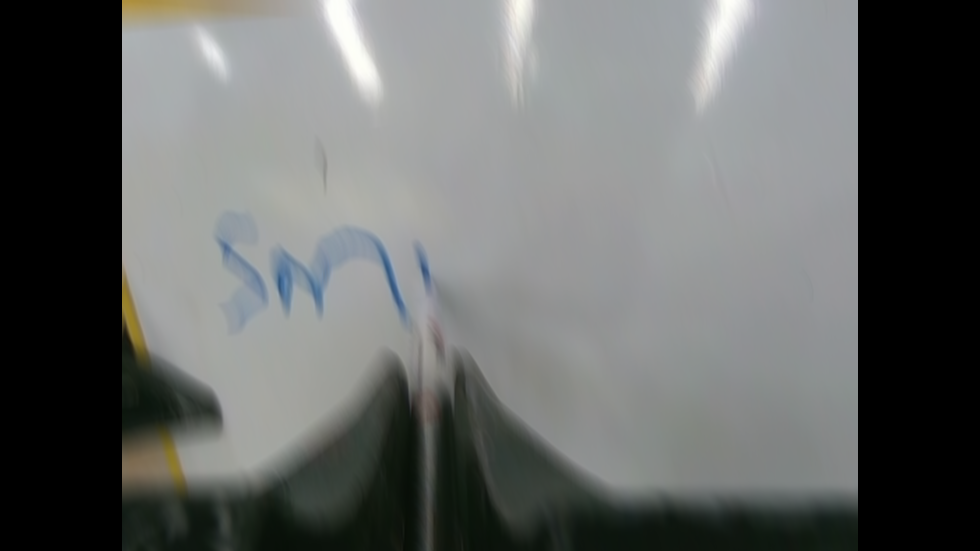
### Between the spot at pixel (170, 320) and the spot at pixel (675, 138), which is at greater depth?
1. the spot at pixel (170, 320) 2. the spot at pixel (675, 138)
1

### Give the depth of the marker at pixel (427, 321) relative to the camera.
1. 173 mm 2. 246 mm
1

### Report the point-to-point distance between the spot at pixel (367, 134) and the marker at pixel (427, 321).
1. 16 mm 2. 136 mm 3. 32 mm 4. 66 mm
4

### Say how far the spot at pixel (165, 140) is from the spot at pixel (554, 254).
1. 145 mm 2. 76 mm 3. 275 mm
1

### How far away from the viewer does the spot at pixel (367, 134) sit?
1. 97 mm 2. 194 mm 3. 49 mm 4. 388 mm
2

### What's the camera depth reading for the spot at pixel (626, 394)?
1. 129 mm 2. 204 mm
2

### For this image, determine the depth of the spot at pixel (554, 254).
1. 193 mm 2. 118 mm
1

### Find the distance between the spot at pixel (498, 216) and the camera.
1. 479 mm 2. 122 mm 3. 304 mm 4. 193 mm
4

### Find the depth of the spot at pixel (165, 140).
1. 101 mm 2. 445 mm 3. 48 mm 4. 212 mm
4

